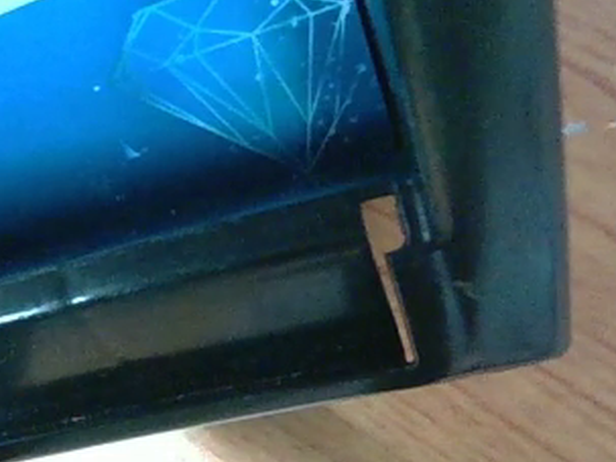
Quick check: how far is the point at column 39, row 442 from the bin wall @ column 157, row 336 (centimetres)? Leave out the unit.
2.3
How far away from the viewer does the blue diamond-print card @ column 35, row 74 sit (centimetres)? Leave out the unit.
8.6
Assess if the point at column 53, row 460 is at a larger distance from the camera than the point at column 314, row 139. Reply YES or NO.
YES
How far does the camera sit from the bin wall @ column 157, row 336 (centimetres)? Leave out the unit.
7.7
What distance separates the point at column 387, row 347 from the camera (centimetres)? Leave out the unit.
7.9
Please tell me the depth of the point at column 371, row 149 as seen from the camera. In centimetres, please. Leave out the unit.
9.2
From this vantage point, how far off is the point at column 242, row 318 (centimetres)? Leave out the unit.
7.6
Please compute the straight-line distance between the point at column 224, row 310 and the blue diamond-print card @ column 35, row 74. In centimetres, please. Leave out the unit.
3.6
